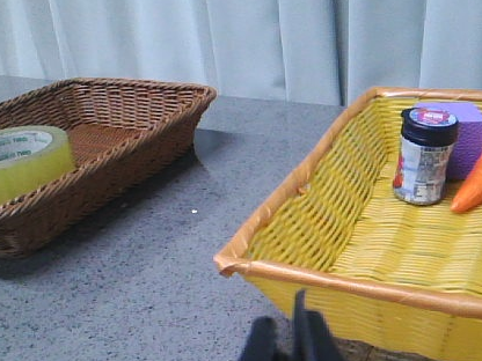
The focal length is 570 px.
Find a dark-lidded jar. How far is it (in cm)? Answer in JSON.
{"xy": [428, 129], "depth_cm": 48.1}
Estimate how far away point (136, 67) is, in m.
0.959
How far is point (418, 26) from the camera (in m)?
0.745
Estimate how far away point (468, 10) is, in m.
0.688
